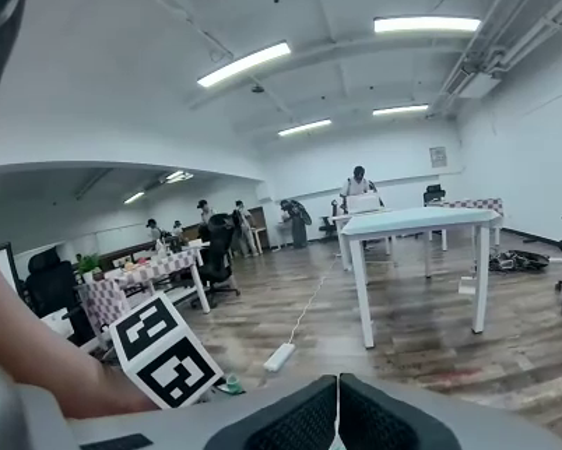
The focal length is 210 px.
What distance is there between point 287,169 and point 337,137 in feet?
5.26

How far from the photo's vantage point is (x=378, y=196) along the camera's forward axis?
2.65m

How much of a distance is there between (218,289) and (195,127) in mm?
3114

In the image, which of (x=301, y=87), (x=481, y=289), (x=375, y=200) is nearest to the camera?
(x=481, y=289)

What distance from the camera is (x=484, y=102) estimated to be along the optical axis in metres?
2.90

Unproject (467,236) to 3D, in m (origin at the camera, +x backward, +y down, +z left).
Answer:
(-2.948, 0.067, -3.411)

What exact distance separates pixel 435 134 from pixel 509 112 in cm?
228.3

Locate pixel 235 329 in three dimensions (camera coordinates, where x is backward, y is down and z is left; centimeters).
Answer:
(-177.8, 90.5, 44.3)

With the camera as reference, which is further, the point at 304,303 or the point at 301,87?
the point at 301,87

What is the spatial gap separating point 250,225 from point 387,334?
5.40 meters

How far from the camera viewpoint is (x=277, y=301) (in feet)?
7.28

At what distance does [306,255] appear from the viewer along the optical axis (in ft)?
14.57

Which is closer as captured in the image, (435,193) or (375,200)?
(375,200)

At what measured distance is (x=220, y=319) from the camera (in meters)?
2.08

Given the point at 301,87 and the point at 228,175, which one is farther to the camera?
the point at 228,175

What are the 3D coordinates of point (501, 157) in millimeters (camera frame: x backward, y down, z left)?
(-2653, -1586, -3988)

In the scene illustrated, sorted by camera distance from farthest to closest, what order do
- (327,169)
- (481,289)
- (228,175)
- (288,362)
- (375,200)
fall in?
(327,169) > (228,175) > (375,200) > (288,362) > (481,289)

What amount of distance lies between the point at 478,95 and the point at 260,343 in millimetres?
5368

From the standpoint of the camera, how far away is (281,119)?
519.7cm

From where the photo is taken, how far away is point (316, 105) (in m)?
4.68

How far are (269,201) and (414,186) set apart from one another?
401.7 cm

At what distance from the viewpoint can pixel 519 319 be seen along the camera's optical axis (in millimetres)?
692

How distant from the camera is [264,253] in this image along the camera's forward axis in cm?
590.2
